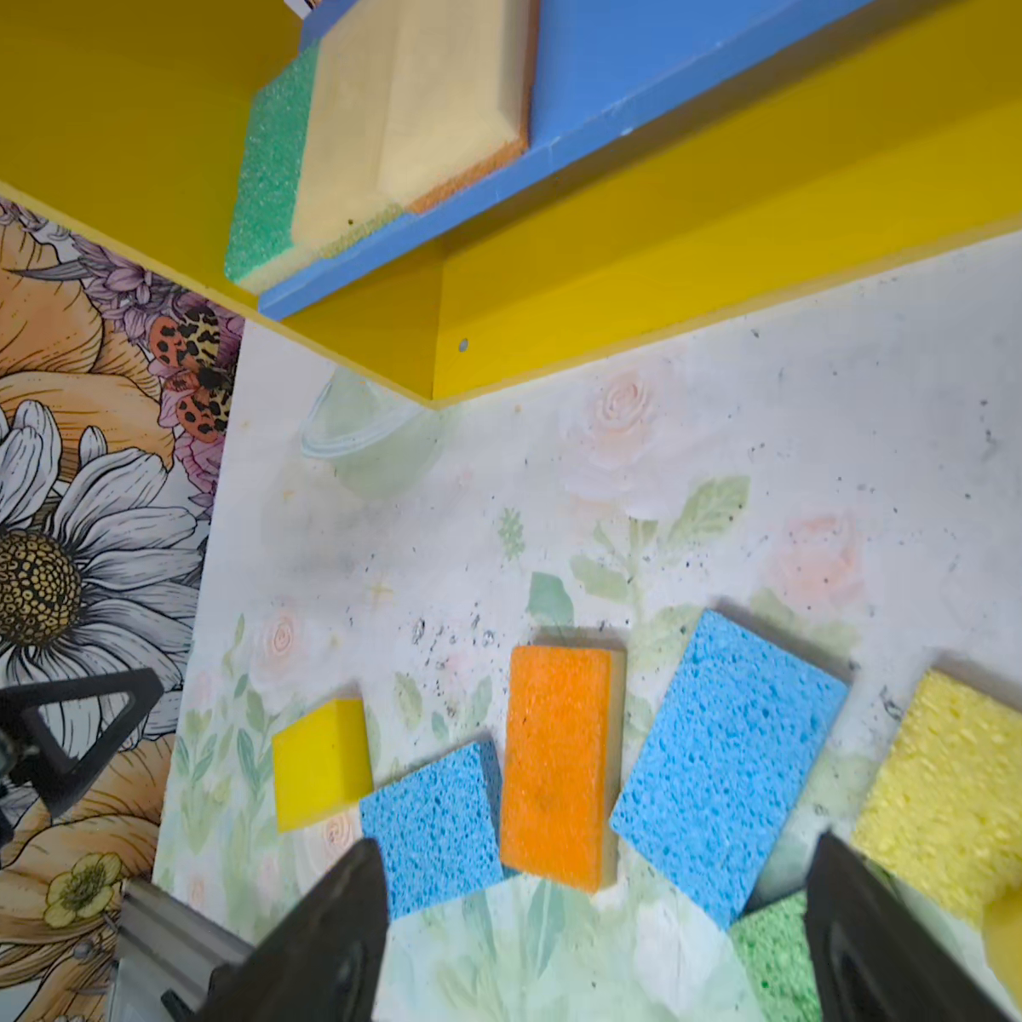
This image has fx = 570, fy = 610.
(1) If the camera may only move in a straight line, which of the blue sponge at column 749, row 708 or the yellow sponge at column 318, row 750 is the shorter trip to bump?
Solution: the blue sponge
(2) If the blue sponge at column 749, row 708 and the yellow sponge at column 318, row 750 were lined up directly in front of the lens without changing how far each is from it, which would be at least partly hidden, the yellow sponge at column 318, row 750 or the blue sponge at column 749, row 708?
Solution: the yellow sponge
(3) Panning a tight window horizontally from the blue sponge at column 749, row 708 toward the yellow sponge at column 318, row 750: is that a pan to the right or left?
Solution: left
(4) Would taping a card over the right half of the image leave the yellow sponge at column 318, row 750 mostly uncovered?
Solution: yes
